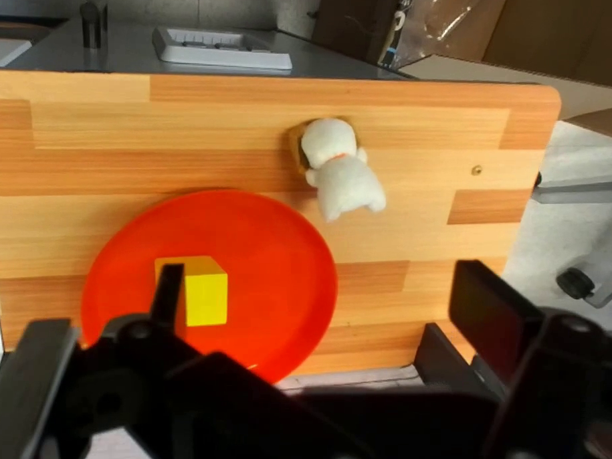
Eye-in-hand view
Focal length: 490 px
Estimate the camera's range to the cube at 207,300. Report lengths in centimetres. Roughly 33.9 centimeters.
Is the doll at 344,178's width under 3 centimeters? No
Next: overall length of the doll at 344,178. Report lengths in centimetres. My estimate is 6.6 centimeters.
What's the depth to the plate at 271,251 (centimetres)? That's 36.6 centimeters.
